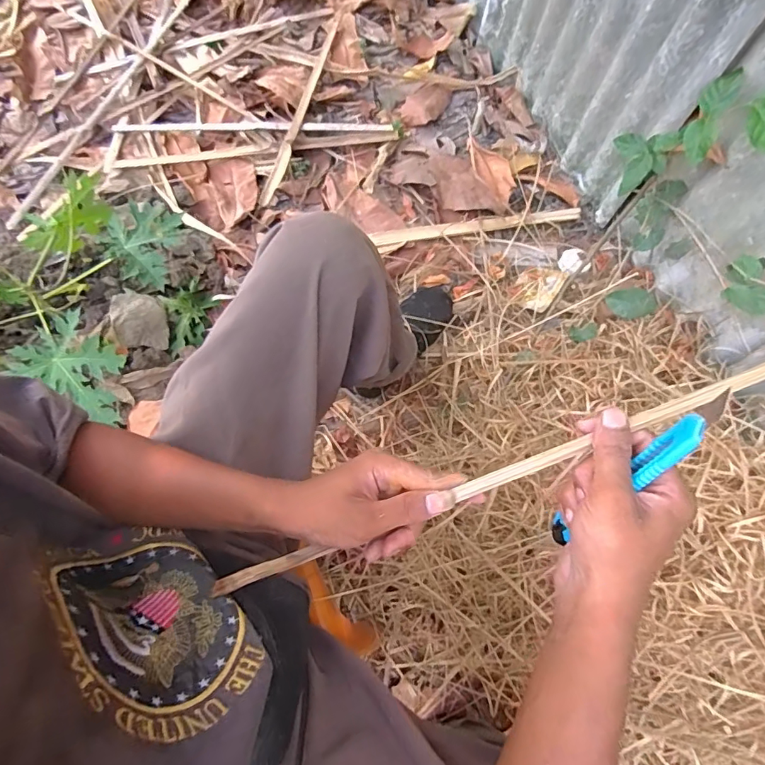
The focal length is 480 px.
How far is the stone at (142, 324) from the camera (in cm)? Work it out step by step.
Edge pixels: (107, 317), (167, 317)
Real size ≈ 10.1 cm
Size in pixels = 167 − 107 = 60 px
Distance from the camera = focal length × real size / size in pixels = 480 × 10.1 / 60 = 80.8 cm
